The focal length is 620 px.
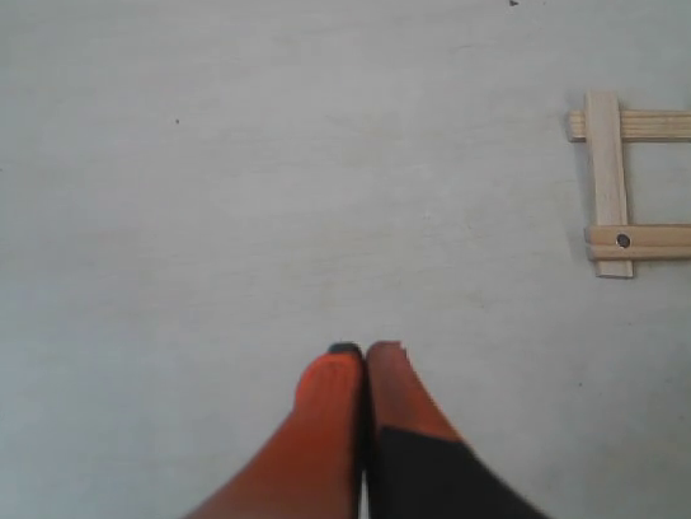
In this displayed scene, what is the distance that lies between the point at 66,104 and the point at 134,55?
0.153 feet

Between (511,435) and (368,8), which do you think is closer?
(511,435)

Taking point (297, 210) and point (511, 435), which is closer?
point (511, 435)

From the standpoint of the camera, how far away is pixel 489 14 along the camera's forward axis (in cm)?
39.0

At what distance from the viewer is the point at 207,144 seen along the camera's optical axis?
34.3 cm

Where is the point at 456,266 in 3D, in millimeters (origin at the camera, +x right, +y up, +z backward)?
(60, -4, -335)

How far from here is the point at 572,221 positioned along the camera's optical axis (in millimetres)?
349

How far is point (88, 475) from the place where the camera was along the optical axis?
287mm

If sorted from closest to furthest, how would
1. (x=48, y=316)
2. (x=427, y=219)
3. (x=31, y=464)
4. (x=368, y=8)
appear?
(x=31, y=464) < (x=48, y=316) < (x=427, y=219) < (x=368, y=8)

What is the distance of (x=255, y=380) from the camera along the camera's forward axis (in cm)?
30.7

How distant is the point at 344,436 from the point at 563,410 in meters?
0.261

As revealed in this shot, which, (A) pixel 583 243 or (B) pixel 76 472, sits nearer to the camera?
(B) pixel 76 472

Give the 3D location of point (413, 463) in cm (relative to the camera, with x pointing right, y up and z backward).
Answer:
(0.8, -2.5, -7.8)

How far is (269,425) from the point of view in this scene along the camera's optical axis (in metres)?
0.301

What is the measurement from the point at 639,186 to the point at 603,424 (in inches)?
5.42

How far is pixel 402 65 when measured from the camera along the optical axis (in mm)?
371

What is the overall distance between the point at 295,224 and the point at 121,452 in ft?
0.442

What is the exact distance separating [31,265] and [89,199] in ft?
0.139

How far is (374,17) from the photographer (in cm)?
38.0

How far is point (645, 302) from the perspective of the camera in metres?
0.338

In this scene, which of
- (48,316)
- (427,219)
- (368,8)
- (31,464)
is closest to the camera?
(31,464)

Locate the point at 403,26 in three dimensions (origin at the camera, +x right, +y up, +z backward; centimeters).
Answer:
(3.6, 14.5, -38.0)

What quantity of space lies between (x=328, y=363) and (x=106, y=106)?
0.288 m
